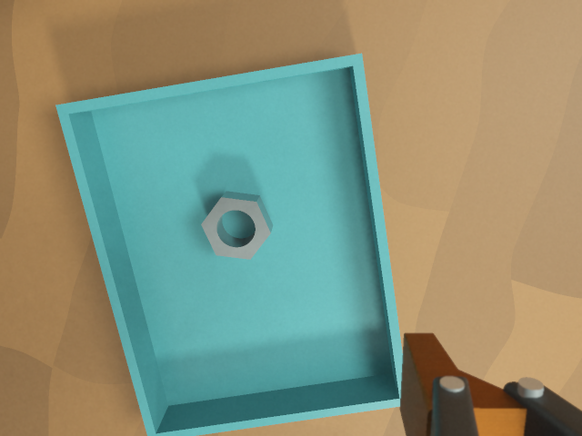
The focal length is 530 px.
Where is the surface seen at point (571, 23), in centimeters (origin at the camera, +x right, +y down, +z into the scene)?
(11.6, -8.1, 21.5)

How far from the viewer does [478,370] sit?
25.6 centimetres

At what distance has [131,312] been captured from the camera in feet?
0.781

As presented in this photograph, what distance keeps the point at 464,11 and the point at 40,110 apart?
184mm

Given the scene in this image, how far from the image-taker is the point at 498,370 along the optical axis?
25.5 centimetres

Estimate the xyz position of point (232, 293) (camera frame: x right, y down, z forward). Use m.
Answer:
(-0.027, 0.035, 0.248)

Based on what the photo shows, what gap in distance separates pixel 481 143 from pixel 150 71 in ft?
0.478

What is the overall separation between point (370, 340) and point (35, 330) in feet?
0.526

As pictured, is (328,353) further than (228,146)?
Yes

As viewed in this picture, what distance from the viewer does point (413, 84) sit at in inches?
8.83

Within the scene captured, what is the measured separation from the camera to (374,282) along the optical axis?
0.244 m

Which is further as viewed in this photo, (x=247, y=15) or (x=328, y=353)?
(x=328, y=353)

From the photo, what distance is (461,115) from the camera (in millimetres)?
226

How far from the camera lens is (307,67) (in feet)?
0.659

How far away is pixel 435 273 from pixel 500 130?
7.1 cm

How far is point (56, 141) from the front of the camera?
237 millimetres
